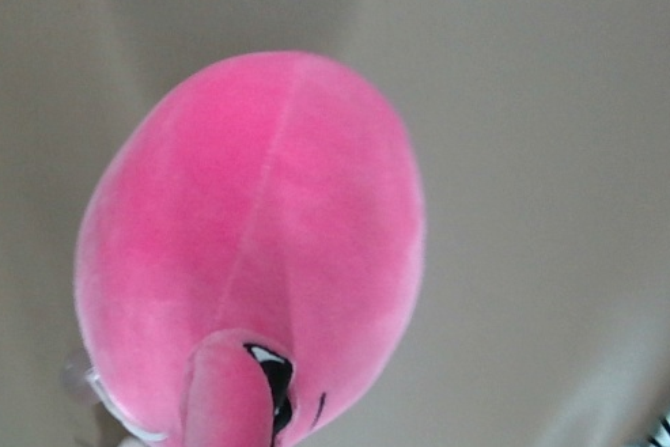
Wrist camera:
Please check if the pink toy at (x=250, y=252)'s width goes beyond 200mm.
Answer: No.
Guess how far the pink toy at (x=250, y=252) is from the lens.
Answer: 171mm.
